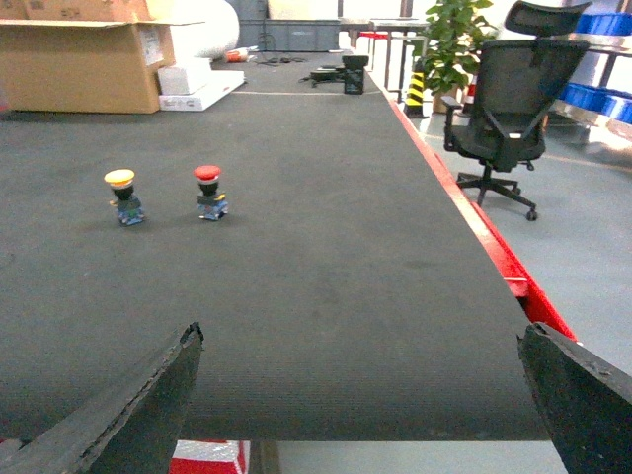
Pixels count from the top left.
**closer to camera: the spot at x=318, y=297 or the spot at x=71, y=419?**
The spot at x=71, y=419 is nearer.

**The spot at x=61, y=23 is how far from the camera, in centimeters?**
That's 104.9 cm.

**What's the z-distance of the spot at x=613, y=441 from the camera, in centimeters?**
Somewhere near 7.4 cm.

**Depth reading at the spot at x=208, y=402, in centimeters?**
It's roughly 35.5 cm from the lens.

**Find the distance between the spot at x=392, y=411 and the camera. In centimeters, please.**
Approximately 36.1 cm.

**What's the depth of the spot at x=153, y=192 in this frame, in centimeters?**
Somewhere near 70.9 cm.

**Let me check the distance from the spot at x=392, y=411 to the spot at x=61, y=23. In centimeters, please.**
About 126.3 cm, straight-line.

